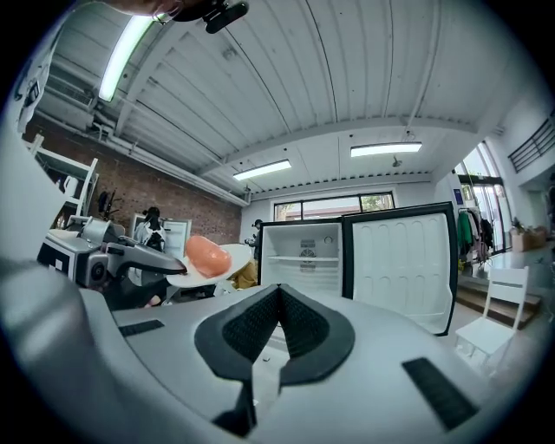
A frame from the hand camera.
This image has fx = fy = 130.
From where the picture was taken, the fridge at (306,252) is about 0.75 m away.
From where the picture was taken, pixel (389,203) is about 2.99 m away.
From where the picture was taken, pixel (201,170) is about 2.72 m away.
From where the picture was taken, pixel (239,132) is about 1.86 m away.
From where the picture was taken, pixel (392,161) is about 2.25 m away.
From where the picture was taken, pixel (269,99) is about 1.32 m away.
